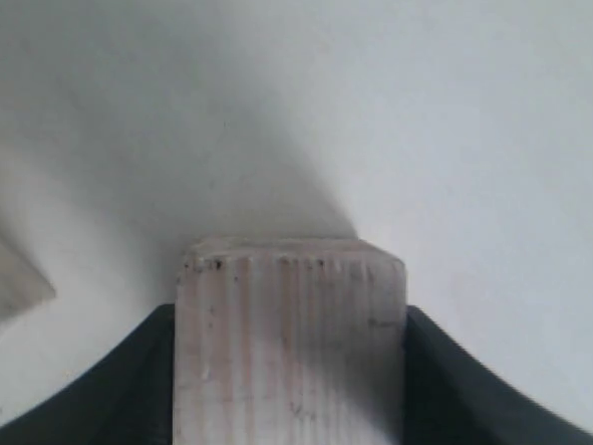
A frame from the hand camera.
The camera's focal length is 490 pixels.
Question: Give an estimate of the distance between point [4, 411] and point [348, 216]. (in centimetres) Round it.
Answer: 12

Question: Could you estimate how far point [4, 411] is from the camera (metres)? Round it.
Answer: 0.15

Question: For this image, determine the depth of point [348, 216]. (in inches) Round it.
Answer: 6

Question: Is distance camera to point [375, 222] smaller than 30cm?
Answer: yep

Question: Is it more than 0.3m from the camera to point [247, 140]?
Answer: nope

